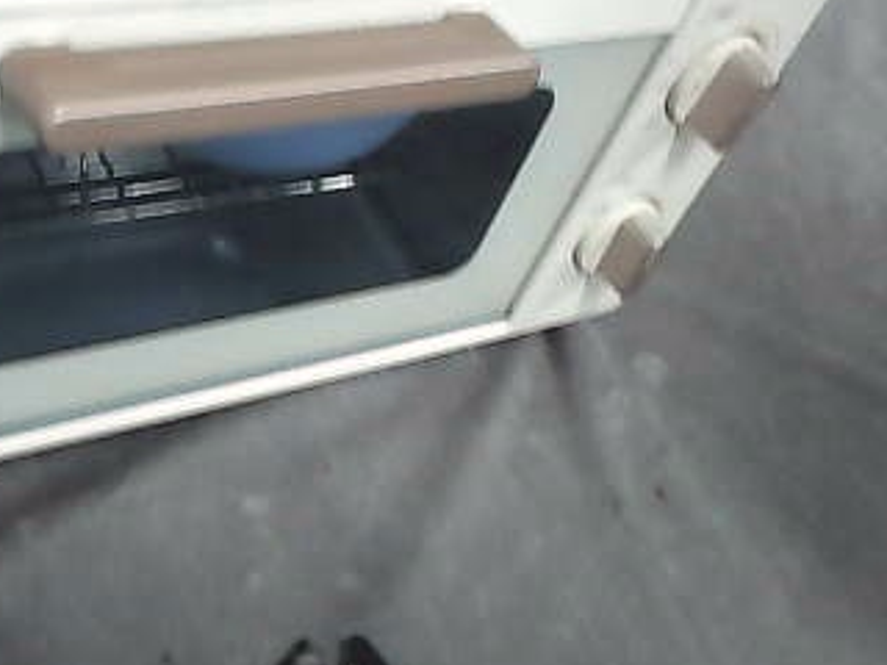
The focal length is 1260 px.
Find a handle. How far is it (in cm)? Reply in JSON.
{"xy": [198, 90], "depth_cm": 27.7}
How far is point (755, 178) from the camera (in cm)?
67.4
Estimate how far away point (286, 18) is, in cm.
30.4
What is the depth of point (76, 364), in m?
0.387
